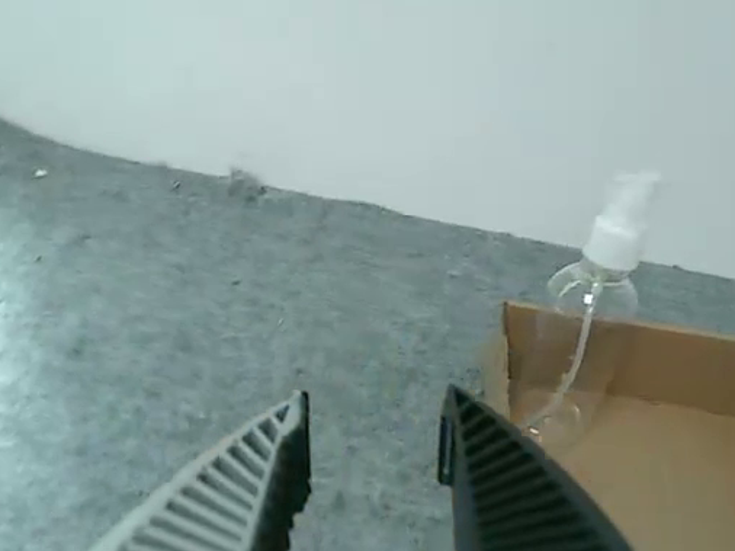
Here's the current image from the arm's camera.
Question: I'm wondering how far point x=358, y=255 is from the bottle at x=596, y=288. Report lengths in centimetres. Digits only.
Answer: 20.5

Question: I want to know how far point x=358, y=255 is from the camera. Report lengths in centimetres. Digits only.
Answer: 45.7

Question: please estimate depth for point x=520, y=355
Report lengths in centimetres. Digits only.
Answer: 35.9

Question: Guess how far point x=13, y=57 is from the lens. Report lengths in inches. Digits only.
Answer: 20.2

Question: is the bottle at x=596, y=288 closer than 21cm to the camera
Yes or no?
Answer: No

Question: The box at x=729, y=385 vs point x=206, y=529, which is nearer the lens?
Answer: point x=206, y=529

